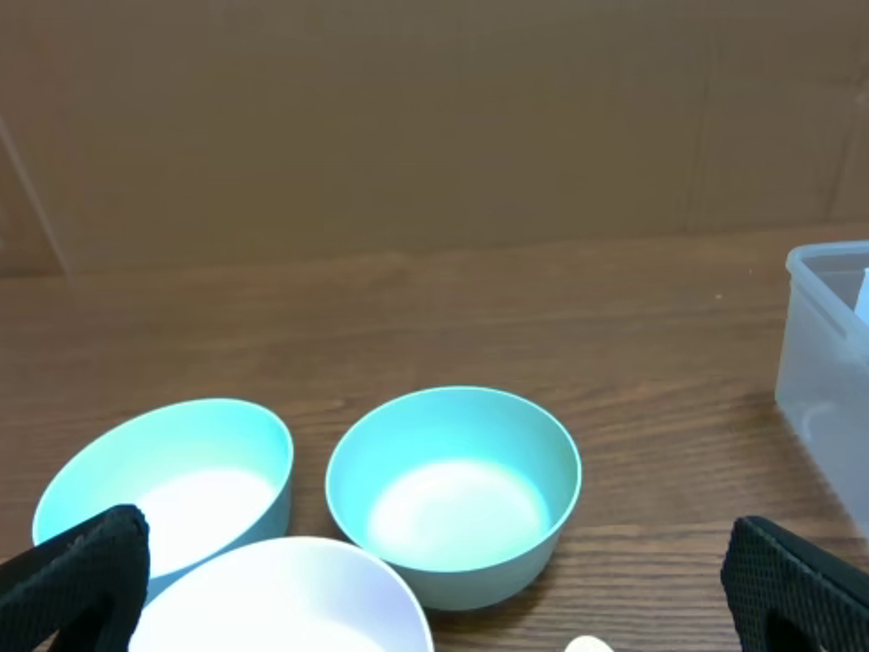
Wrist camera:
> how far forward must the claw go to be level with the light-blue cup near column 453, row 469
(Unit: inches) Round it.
around 8 inches
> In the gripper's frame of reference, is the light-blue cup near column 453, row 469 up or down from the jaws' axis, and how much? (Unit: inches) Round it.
down 6 inches
